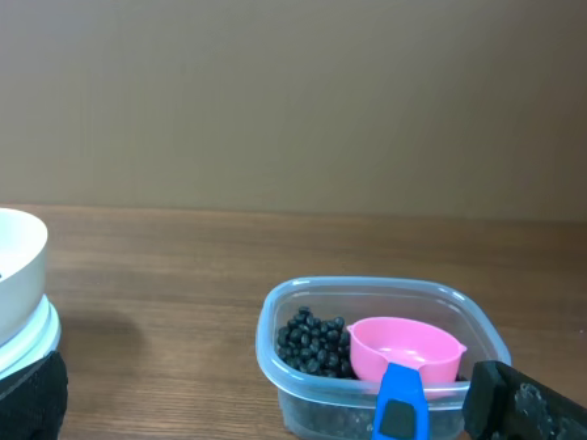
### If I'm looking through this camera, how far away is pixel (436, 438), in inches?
approximately 10.4 in

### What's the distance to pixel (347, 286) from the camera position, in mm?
approximately 340 mm

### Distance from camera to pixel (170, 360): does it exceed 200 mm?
yes

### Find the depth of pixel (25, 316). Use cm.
approximately 30.5 cm

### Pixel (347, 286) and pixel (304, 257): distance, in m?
approximately 0.182 m

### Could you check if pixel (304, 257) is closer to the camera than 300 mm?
no

